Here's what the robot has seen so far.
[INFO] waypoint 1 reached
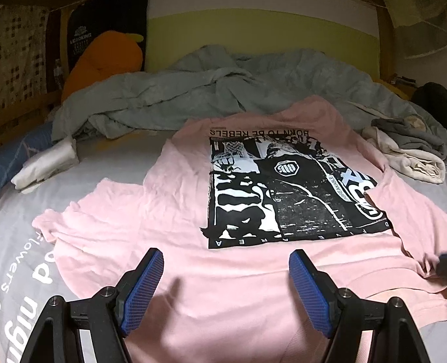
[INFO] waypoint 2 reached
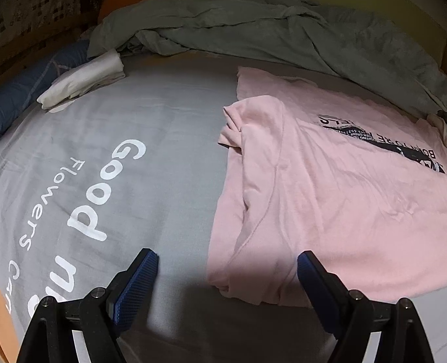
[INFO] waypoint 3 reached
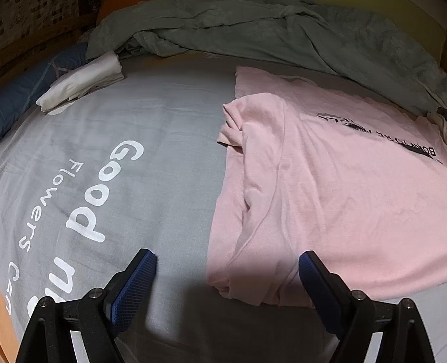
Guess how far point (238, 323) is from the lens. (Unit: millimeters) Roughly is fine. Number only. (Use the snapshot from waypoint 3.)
82

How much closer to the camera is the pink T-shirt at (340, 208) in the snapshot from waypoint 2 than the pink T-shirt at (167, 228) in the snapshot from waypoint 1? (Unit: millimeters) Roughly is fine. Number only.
57

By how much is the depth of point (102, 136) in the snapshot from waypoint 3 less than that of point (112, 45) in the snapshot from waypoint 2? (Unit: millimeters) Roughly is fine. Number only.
228

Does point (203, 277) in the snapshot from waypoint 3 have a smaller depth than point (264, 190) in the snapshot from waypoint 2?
yes

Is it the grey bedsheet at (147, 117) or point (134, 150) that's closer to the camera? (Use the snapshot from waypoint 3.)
point (134, 150)

